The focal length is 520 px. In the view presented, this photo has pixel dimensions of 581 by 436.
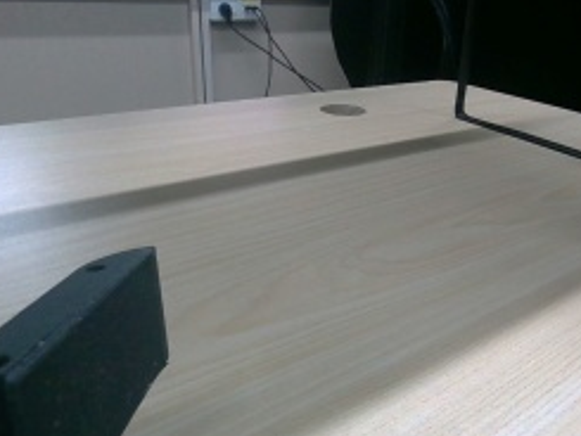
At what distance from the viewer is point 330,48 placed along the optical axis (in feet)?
6.706

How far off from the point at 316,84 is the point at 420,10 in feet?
2.038

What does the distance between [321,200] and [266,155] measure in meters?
0.102

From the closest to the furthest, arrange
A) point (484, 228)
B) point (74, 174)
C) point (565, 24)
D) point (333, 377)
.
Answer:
point (333, 377)
point (484, 228)
point (74, 174)
point (565, 24)

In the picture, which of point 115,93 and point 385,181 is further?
point 115,93

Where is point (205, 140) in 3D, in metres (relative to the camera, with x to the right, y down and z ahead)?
(-0.071, -0.066, 0.457)

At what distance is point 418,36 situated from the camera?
1563 mm

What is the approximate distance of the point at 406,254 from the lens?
10.68 inches

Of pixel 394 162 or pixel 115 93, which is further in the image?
pixel 115 93

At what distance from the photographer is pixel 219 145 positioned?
0.443 m

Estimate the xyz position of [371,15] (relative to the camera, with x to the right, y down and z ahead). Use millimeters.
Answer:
(245, -609, 1535)

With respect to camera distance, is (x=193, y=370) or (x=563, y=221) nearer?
(x=193, y=370)

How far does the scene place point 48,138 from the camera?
1.458 feet

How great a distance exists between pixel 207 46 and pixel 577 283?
172.6cm

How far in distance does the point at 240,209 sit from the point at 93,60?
58.74 inches

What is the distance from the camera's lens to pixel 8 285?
0.790 ft

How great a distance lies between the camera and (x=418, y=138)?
48.5cm

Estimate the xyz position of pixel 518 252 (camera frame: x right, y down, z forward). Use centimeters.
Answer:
(12.7, 1.9, 27.4)

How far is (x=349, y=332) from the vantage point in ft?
0.683

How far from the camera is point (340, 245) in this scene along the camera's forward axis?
0.280 m

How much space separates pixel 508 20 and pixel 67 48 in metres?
1.228

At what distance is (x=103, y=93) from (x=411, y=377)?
167.2 centimetres

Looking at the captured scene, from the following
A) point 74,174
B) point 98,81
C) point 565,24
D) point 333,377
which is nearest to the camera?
point 333,377
